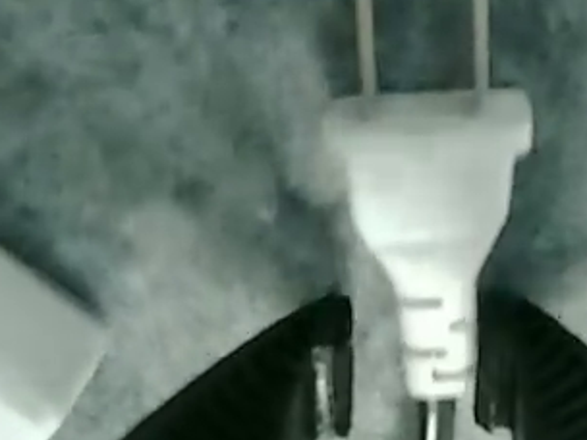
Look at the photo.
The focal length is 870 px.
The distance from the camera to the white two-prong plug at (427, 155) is 0.09 meters.
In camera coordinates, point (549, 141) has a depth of 0.10 meters.
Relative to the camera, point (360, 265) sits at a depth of 0.12 meters.
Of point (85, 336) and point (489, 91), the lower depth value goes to point (489, 91).
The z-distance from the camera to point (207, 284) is 0.12 meters.
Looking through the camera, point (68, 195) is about 0.12 meters away.
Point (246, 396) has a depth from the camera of 0.10 meters.
